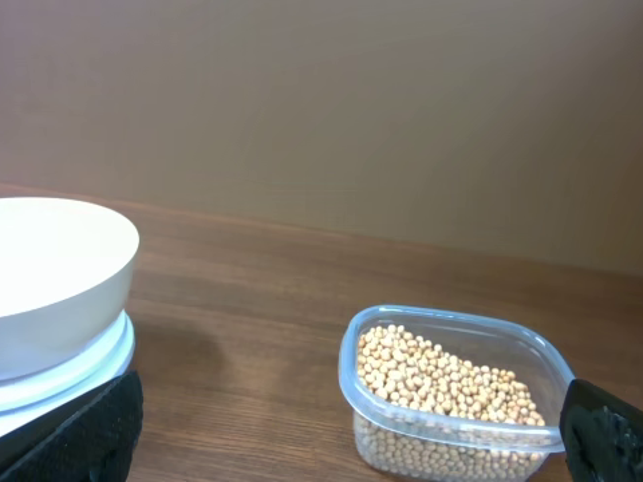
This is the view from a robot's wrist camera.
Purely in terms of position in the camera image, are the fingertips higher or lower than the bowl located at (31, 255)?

Lower

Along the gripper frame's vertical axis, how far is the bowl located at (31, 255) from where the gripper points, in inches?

Down by 3.4 in

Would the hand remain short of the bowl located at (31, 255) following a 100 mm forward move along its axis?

Yes

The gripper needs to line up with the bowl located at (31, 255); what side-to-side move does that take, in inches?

Left by 10.5 in

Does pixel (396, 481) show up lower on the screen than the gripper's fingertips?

Yes

